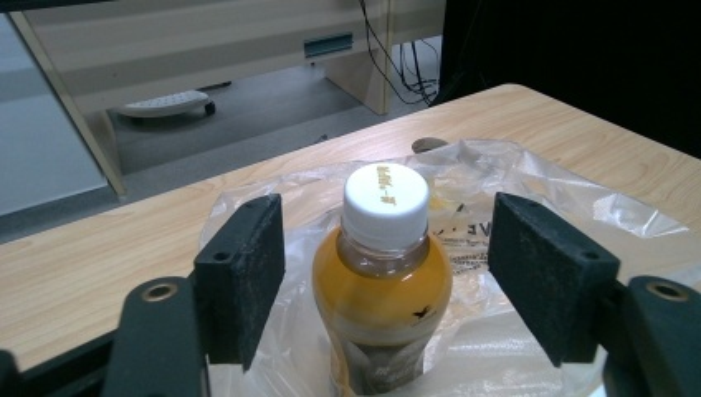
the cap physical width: 28 mm
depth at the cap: 120 mm
